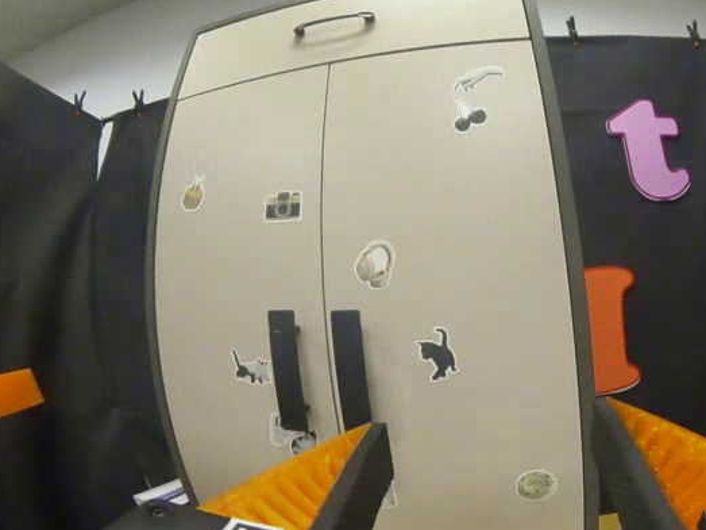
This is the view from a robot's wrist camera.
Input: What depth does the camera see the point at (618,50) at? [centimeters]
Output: 86.6 cm
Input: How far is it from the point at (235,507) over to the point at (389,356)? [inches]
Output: 13.8 in
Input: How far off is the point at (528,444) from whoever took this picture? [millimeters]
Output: 380 mm
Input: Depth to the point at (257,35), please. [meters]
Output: 0.581 m
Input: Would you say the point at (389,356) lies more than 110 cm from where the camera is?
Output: No
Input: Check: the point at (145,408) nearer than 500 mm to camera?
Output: No
